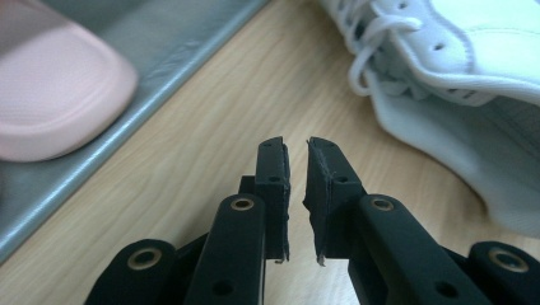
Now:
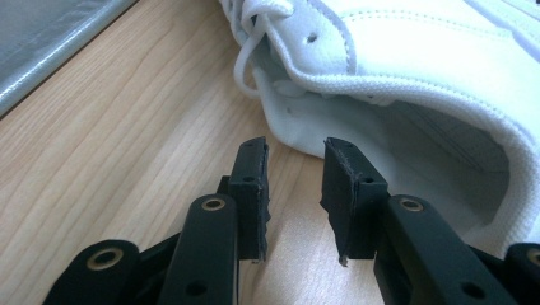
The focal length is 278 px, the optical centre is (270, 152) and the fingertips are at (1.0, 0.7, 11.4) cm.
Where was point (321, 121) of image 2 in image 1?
[415, 117]
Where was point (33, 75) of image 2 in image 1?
[183, 75]
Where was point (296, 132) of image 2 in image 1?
[398, 123]
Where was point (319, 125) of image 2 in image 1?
[414, 120]
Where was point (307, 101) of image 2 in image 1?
[403, 100]
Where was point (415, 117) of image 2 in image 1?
[499, 120]
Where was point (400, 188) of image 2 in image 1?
[483, 178]
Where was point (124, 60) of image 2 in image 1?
[249, 60]
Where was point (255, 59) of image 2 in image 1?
[368, 63]
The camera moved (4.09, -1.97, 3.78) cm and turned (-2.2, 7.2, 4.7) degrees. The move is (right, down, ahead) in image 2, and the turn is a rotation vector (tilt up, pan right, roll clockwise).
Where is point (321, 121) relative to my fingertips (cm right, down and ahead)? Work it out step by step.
In image 1: (415, 117)
Lens distortion: small
Corrected for the turn = (415, 117) rotated by (2.2, -7.2, -4.7) degrees = (370, 98)
Disparity in x = 370 − 321 = 49 px
Pixels from centre = 370 − 270 = 100 px
Depth = (focal length × move right − pixels from centre × move ahead) ÷ disparity = (278 × 4.09 − 100 × 3.78) ÷ 49 = (1137.02 − 378) ÷ 49 = 759.02 ÷ 49 = 15.5 cm
Right of the camera = (x − centre x) × depth ÷ focal length = (321 − 270) × 15.5 ÷ 278 = 2.8 cm
Down from the camera = (y − centre y) × depth ÷ focal length = (121 − 152) × 15.5 ÷ 278 = -1.7 cm
Offset = (right, down, depth) − fingertips = (2.8, -1.7, 15.5) − (1.0, 0.7, 11.4) = (1.8, -2.4, 4.1) cm
Between the fingers? no
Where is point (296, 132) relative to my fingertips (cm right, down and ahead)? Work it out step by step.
In image 1: (398, 123)
Lens distortion: small
Corrected for the turn = (398, 123) rotated by (2.2, -7.2, -4.7) degrees = (355, 105)
Disparity in x = 355 − 296 = 59 px
Pixels from centre = 355 − 270 = 85 px
Depth = (focal length × move right − pixels from centre × move ahead) ÷ disparity = (278 × 4.09 − 85 × 3.78) ÷ 59 = (1137.02 − 321.3) ÷ 59 = 815.72 ÷ 59 = 13.8 cm
Right of the camera = (x − centre x) × depth ÷ focal length = (296 − 270) × 13.8 ÷ 278 = 1.3 cm
Down from the camera = (y − centre y) × depth ÷ focal length = (132 − 152) × 13.8 ÷ 278 = -1.0 cm
Offset = (right, down, depth) − fingertips = (1.3, -1.0, 13.8) − (1.0, 0.7, 11.4) = (0.3, -1.7, 2.4) cm
Between the fingers? no
